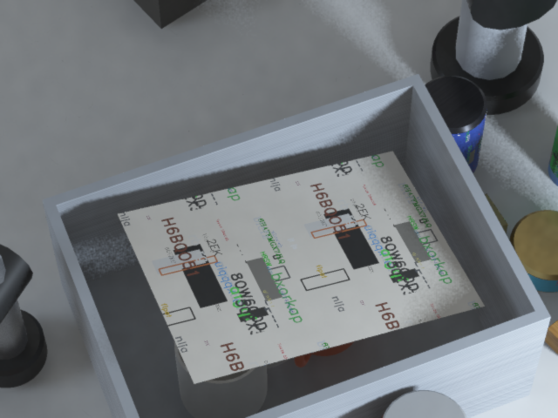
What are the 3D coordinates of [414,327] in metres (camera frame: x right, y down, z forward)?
(0.140, 0.123, 1.809)

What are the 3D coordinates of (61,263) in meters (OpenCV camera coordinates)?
(-0.216, 0.054, 1.732)

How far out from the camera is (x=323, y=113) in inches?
68.78

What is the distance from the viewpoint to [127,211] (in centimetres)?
175.2

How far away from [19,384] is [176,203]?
0.254 metres

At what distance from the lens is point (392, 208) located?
5.696 ft

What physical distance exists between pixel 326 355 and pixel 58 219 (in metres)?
0.315

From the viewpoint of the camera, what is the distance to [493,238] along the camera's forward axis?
1677 millimetres

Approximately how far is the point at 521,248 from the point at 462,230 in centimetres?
8.8

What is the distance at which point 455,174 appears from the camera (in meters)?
1.727

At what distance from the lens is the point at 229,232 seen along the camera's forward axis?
1690 millimetres

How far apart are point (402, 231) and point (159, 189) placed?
245 millimetres

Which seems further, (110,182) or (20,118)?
(20,118)

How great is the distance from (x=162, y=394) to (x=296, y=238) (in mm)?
223

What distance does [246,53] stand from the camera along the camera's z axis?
1.997m

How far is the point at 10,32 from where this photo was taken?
201.4 centimetres

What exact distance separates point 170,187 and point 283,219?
123 millimetres

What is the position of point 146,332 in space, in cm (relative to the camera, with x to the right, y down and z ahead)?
(-13.7, 12.8, 180.8)

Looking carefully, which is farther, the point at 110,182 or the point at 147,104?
the point at 147,104

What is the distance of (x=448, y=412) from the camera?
5.284ft

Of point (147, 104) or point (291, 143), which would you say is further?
point (147, 104)
